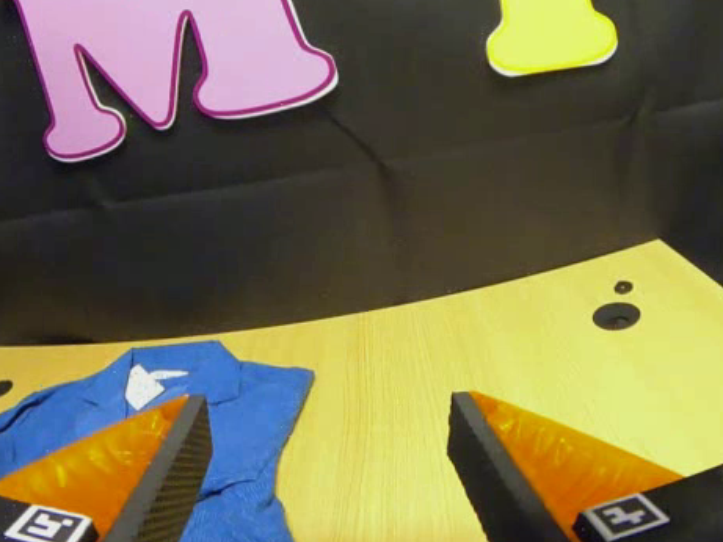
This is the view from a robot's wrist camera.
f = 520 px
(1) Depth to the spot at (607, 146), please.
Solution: 20.6 inches
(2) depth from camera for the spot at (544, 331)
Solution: 21.3 inches
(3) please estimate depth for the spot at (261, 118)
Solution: 19.4 inches
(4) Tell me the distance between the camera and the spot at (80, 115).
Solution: 18.9 inches
